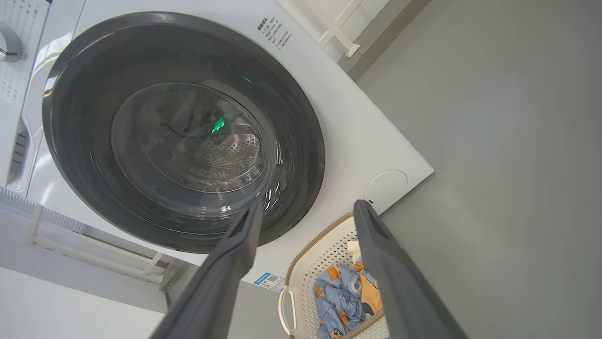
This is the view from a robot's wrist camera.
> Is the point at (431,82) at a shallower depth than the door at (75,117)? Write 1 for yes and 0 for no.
0
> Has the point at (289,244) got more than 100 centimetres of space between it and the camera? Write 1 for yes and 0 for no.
0
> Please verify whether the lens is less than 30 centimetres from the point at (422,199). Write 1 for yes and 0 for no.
0
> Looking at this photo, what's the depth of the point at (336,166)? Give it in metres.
0.472 metres
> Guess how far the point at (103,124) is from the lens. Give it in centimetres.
36.8 centimetres
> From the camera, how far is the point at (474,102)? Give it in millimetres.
547 millimetres
